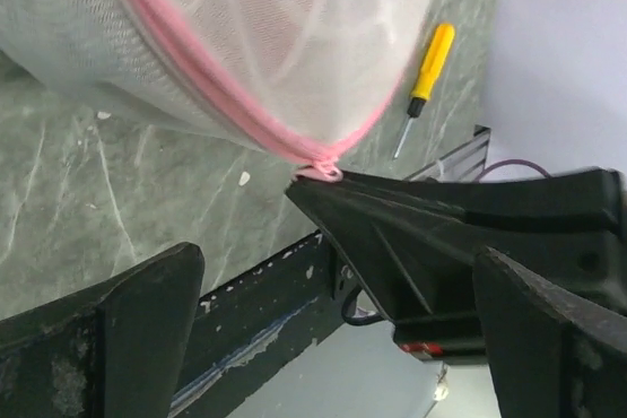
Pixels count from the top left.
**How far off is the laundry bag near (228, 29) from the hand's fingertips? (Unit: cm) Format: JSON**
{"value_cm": 7.1}

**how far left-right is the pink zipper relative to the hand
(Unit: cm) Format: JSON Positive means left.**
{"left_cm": 4.3}

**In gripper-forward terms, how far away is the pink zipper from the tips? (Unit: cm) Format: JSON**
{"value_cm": 3.0}

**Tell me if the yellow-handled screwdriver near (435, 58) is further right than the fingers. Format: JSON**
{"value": true}

